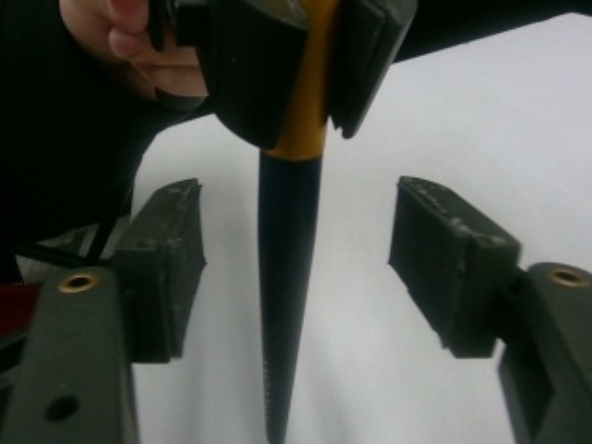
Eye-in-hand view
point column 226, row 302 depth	24 centimetres.
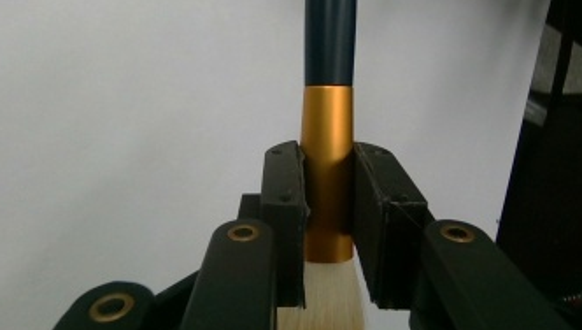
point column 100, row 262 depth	17 centimetres.
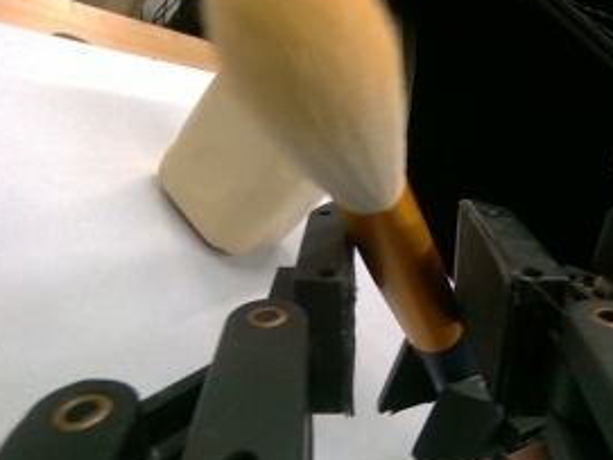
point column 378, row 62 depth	8 centimetres.
